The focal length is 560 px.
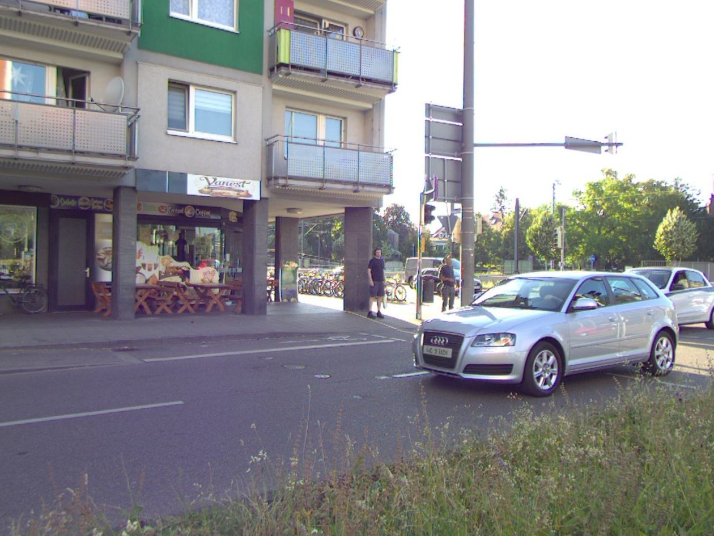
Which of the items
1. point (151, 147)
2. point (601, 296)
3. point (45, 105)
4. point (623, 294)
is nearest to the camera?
point (601, 296)

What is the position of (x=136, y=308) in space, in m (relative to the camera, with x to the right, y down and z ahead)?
(-6.05, 1.07, 14.87)

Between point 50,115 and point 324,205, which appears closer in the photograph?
point 50,115

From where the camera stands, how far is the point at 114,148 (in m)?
11.6

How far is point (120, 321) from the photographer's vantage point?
39.2 ft

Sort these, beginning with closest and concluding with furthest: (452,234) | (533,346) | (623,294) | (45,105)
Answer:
(533,346) < (623,294) < (45,105) < (452,234)

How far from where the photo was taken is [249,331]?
38.9 feet

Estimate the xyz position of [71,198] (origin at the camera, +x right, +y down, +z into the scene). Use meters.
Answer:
(-7.84, -1.83, 14.72)

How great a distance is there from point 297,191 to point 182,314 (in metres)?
4.60

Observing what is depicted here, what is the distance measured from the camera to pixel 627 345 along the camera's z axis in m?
7.73

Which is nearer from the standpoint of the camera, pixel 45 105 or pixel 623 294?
pixel 623 294

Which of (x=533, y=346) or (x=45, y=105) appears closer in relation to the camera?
(x=533, y=346)

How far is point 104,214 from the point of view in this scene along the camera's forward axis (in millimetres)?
15209

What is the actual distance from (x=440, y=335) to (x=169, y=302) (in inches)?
432

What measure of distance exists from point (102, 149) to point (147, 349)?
4.66m

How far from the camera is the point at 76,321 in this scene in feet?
37.9

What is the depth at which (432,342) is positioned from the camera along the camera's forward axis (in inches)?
287

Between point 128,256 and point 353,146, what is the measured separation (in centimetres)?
663

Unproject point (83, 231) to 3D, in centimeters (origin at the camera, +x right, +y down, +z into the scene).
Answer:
(-760, -96, 1492)

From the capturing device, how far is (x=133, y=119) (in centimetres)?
1222

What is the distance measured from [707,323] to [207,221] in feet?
46.5

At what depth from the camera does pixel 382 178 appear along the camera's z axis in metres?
16.0

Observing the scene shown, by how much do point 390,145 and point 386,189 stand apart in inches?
49.5
